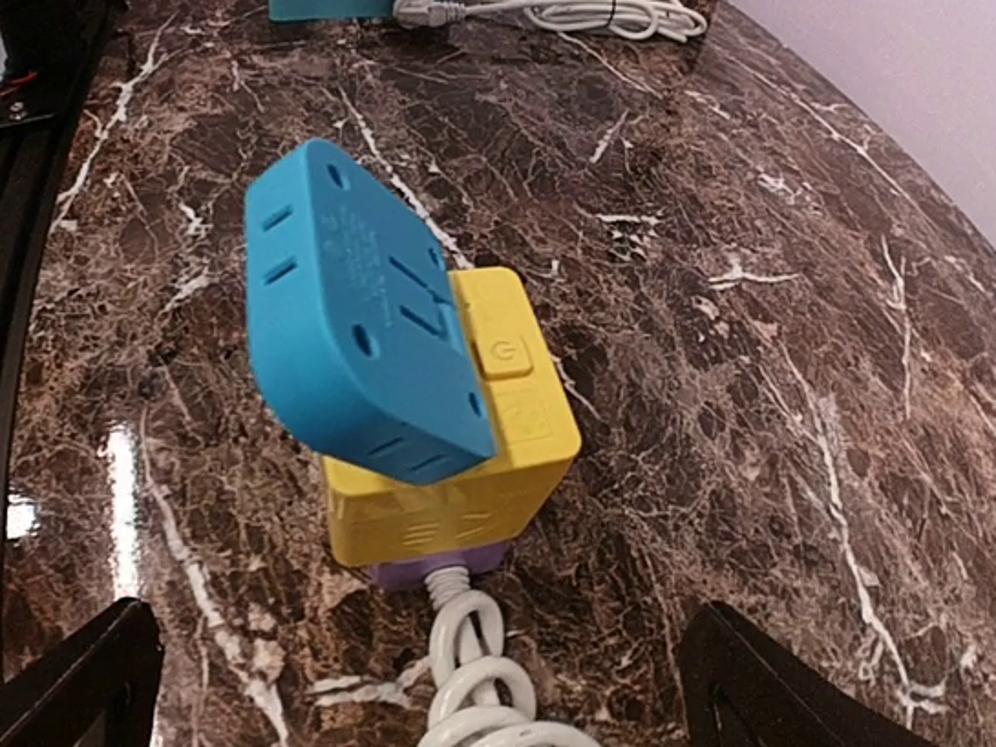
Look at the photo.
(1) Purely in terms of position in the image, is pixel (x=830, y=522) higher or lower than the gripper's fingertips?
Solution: Higher
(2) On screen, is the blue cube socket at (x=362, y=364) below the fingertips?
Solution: Nope
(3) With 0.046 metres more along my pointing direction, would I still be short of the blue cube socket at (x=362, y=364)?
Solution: Nope
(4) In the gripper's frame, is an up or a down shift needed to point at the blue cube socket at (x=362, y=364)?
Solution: Up
